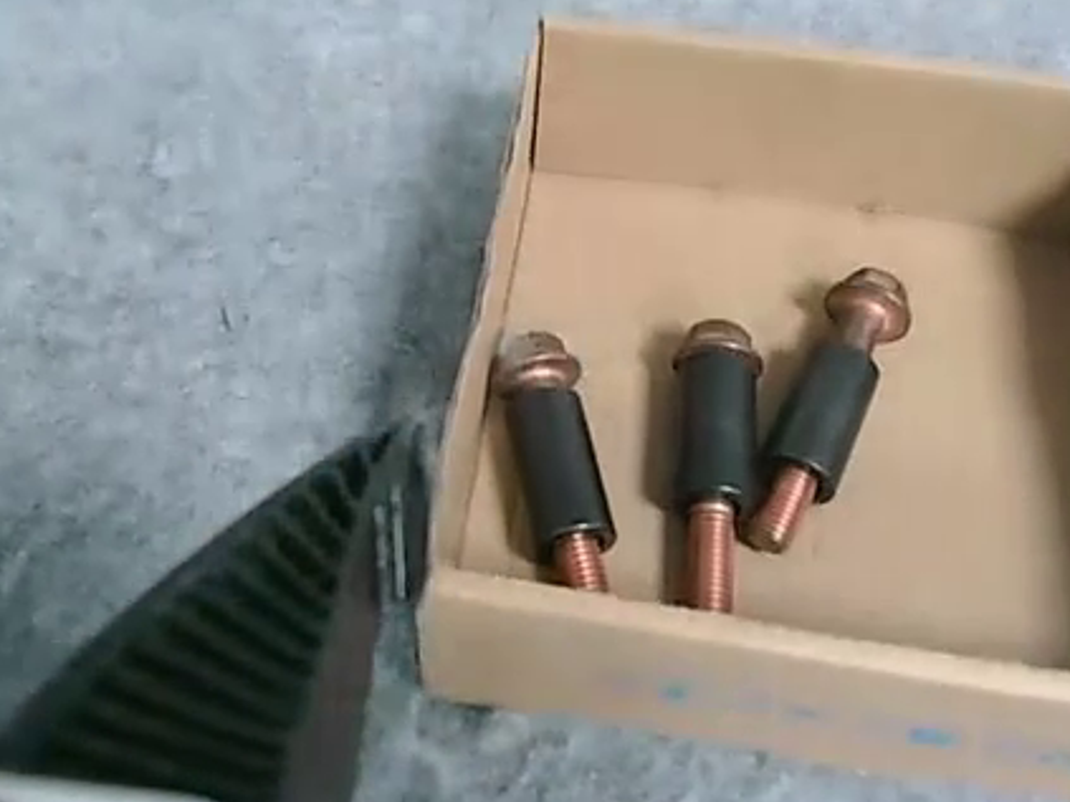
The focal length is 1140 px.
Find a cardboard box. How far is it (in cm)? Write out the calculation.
Location: (1043, 593)
Opposite edges: (850, 765), (956, 67)
Apparent size = √((956 - 850)² + (765 - 67)²) = 706 px
Physical size ≈ 15.5 cm
Distance from the camera = focal length · physical size / apparent size = 1140 · 15.5 / 706 = 25.0 cm
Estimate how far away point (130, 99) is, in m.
0.325
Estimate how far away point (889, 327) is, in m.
0.266
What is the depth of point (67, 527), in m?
0.238
